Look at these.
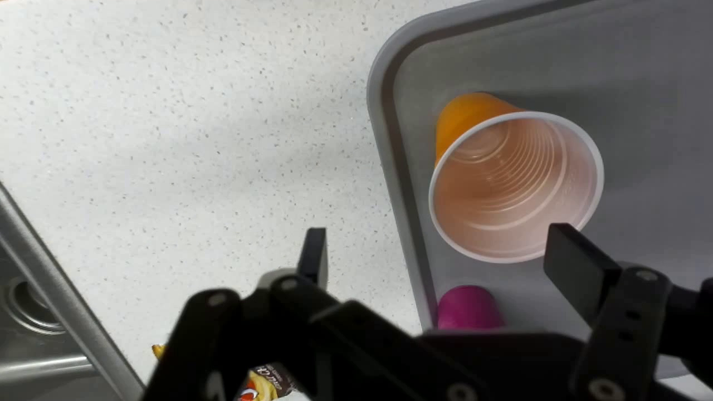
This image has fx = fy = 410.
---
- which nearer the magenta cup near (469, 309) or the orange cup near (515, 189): the orange cup
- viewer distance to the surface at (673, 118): 0.322 meters
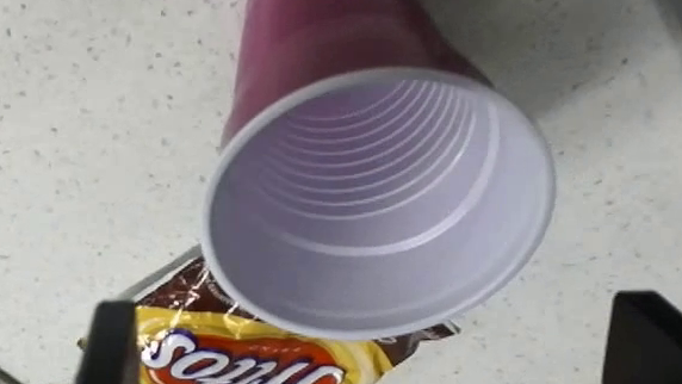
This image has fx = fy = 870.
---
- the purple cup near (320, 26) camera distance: 0.235 meters
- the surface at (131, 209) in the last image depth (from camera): 0.372 meters
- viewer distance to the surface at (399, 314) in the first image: 0.431 meters
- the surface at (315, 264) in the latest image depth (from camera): 0.258 meters
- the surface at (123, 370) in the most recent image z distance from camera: 0.129 meters
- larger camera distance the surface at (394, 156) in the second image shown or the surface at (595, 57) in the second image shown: the surface at (595, 57) in the second image shown
